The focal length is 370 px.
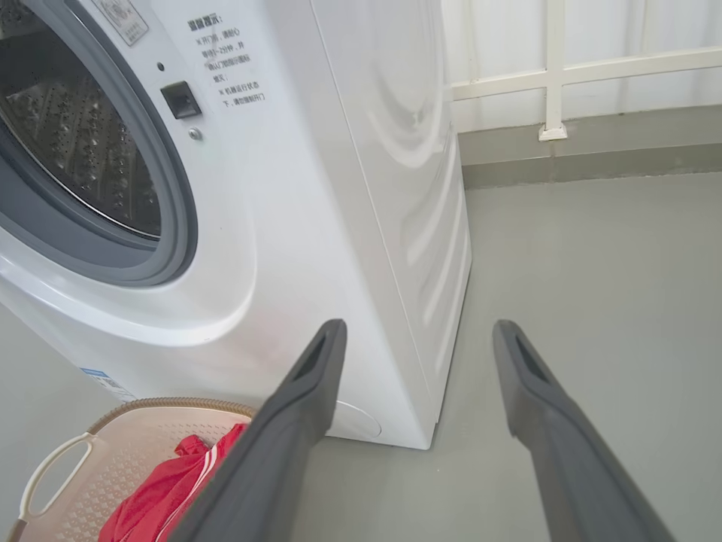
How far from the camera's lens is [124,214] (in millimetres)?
501

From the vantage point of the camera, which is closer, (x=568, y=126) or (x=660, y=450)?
(x=660, y=450)

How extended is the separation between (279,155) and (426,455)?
15.07 inches

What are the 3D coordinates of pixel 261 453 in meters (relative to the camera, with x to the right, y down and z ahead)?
(-0.016, 0.030, 0.063)

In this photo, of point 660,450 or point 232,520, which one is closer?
point 232,520

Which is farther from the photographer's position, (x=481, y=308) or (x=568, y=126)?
(x=568, y=126)

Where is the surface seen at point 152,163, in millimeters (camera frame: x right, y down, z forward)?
(-152, -79, 288)

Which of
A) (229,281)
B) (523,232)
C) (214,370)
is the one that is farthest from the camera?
(523,232)

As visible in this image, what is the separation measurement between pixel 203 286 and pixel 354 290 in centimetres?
17.9

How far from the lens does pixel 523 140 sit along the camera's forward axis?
84.2 cm

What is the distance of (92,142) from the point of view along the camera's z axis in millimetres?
541

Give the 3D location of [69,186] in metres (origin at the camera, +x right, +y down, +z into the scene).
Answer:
(-0.349, -0.102, 0.478)

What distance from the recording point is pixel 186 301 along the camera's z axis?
0.407m

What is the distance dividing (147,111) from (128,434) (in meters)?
0.438

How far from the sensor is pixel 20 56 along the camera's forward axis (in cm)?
44.7

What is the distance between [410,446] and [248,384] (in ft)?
0.662

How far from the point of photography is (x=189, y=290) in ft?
1.287

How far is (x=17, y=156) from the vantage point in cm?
43.4

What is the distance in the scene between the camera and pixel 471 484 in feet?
1.302

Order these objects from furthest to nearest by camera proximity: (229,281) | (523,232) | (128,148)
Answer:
(523,232), (128,148), (229,281)

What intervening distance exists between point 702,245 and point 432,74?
0.545 meters

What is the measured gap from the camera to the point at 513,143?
84.4 centimetres

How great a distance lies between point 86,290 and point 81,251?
0.055 m
